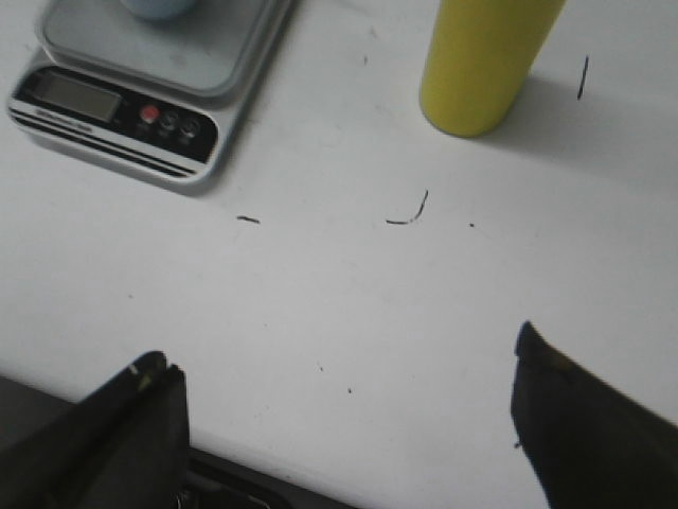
Measured from the camera, the farther of the surface at (234, 233) and the surface at (666, 20) is the surface at (666, 20).
Along the camera's viewing axis, the surface at (486, 368) is 0.314 m out.
The surface at (152, 86) and the surface at (486, 368) sit about 0.280 m from each other.
